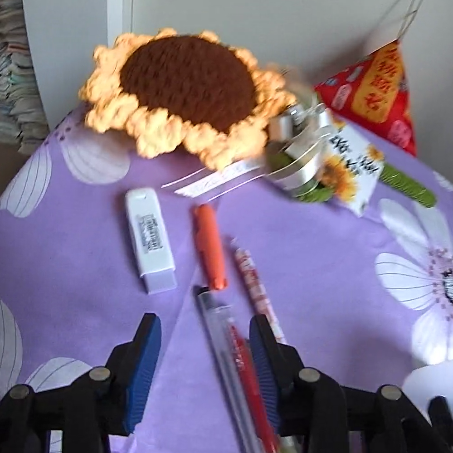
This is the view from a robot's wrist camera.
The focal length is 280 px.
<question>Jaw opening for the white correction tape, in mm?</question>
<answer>Roughly 24 mm</answer>
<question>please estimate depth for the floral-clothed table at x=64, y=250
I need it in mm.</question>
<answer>Roughly 181 mm</answer>
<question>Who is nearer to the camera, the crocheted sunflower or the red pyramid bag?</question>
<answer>The crocheted sunflower</answer>
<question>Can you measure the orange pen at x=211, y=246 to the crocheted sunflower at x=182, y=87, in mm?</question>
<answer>Roughly 126 mm</answer>
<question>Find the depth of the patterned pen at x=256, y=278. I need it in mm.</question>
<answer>Roughly 188 mm</answer>
